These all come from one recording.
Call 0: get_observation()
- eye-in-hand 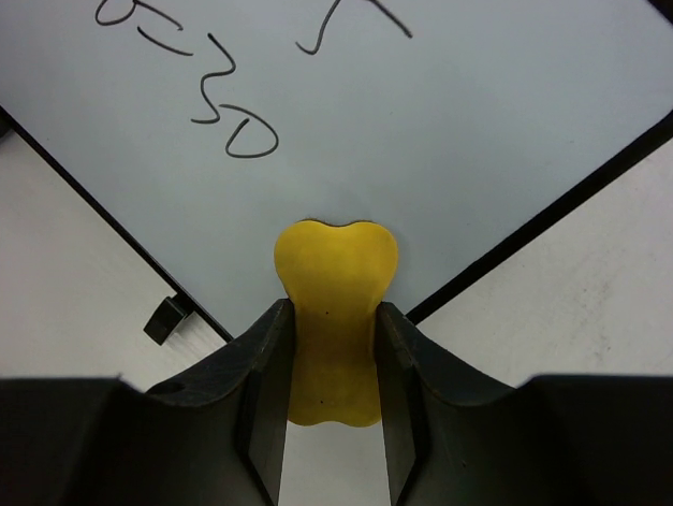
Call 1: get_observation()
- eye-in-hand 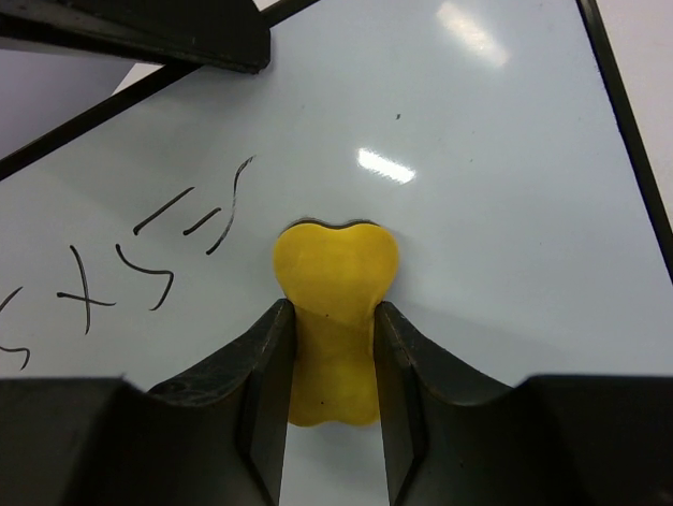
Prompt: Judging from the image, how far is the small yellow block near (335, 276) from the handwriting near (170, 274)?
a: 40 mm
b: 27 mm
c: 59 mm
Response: c

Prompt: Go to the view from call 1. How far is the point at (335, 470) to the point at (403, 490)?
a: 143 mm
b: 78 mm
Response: b

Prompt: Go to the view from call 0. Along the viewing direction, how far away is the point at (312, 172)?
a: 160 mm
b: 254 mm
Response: a

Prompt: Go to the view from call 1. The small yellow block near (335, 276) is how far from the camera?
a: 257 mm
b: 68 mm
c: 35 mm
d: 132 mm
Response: d

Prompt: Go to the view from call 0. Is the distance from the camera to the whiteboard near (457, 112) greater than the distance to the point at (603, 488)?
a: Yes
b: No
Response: a

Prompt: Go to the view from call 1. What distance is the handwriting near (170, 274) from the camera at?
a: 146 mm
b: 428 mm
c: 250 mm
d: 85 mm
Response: a

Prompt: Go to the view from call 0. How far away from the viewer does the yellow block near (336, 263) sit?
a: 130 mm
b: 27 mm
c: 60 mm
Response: a

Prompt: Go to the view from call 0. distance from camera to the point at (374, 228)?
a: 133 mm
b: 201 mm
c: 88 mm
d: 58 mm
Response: a

